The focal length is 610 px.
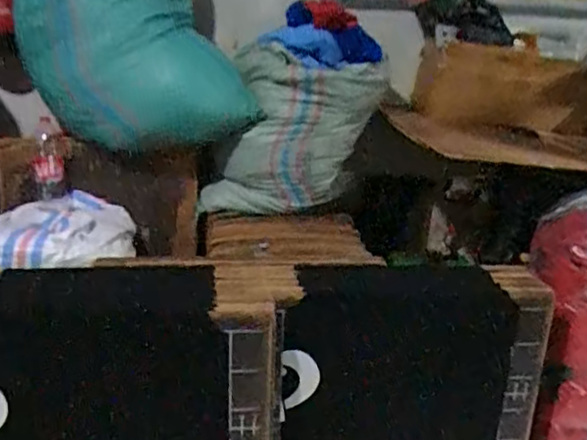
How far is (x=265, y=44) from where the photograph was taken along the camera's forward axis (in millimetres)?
1742

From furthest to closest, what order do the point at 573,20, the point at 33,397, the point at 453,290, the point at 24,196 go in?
the point at 573,20 > the point at 24,196 > the point at 453,290 > the point at 33,397

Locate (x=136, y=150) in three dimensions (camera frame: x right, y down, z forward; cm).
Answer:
(-47.3, -20.9, 184.6)

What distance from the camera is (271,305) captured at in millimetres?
1425

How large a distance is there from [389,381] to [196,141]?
3.015 ft

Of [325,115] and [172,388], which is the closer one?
[172,388]

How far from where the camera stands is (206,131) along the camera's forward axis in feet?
6.11

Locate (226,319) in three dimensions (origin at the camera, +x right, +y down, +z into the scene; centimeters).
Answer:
(-15.4, 22.8, 139.9)

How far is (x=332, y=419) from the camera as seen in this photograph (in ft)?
5.51

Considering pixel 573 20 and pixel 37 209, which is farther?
pixel 573 20

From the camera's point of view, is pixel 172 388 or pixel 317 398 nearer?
pixel 172 388

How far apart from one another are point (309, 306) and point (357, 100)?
629 mm

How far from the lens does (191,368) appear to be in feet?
4.83

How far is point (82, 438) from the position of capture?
58.56 inches

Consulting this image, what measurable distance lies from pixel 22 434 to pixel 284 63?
3.791 feet

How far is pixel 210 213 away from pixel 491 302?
877 millimetres

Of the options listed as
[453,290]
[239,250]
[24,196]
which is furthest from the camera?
[24,196]

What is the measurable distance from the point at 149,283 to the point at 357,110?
807 millimetres

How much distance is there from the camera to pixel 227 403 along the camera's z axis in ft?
4.92

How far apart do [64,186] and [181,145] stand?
373 mm

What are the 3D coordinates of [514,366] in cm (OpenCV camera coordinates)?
(60.1, 39.7, 165.2)

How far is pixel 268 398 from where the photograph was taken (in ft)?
4.89

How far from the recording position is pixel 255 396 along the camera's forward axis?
1.49m
